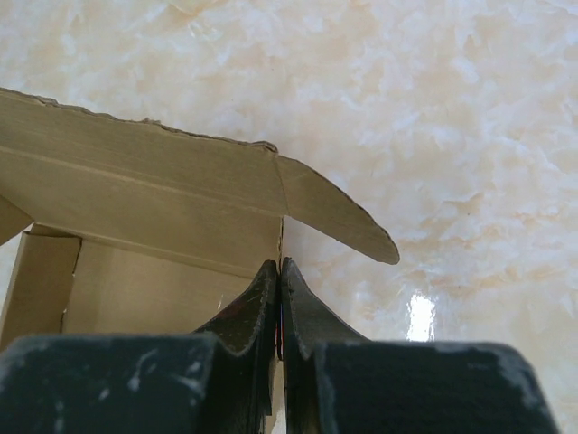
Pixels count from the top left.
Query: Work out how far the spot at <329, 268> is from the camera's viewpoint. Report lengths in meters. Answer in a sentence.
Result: Measured from the camera, the spot at <329, 268> is 0.260 meters away.
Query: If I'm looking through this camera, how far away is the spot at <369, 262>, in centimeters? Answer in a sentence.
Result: The spot at <369, 262> is at a depth of 25.7 centimeters.
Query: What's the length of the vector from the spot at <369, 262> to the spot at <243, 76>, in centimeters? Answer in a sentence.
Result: The segment joining the spot at <369, 262> and the spot at <243, 76> has a length of 18.5 centimeters.
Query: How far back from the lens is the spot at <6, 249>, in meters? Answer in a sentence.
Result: The distance between the lens and the spot at <6, 249> is 0.296 meters.
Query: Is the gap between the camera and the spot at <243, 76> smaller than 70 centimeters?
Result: yes
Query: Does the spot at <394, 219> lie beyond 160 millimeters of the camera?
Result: yes
